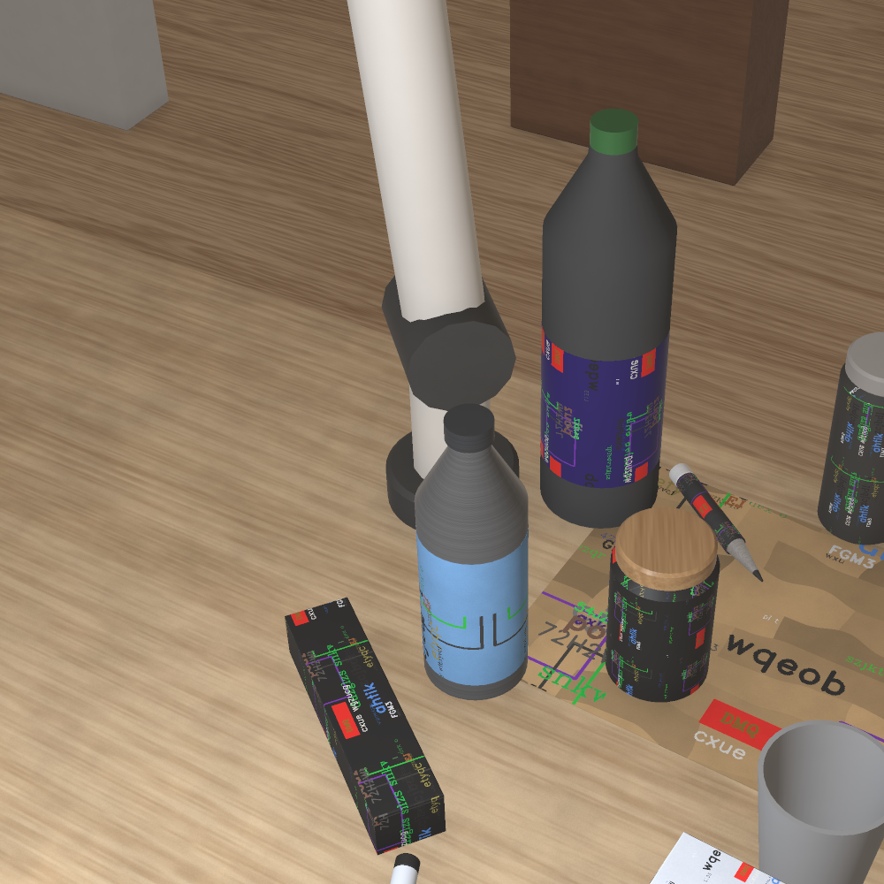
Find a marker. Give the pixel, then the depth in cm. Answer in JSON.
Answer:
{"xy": [712, 516], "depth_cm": 114.8}

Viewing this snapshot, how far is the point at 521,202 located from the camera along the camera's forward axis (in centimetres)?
316.5

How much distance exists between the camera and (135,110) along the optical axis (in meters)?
3.428

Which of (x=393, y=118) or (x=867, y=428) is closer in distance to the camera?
(x=393, y=118)

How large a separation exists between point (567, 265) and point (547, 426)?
14.9 centimetres

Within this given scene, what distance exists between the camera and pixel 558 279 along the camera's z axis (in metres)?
1.041

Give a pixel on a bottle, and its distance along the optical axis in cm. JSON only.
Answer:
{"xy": [473, 562], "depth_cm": 96.2}

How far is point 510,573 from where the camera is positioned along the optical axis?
3.217ft

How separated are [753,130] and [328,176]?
0.861m

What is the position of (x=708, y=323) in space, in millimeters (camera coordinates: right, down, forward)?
(476, -212, 2846)

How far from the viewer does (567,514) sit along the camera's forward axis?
3.827 feet

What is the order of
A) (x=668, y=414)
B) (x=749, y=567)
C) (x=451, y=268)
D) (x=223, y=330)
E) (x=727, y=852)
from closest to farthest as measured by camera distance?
(x=727, y=852) → (x=451, y=268) → (x=749, y=567) → (x=223, y=330) → (x=668, y=414)

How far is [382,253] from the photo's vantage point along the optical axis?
9.997ft

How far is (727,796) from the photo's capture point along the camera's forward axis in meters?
0.984

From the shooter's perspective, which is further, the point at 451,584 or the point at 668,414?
the point at 668,414

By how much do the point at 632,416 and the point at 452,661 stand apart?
0.215m

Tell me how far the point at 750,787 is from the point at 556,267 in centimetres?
35.1

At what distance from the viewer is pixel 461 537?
37.40 inches

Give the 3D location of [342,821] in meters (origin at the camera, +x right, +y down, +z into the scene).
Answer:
(-0.061, 0.233, 0.979)
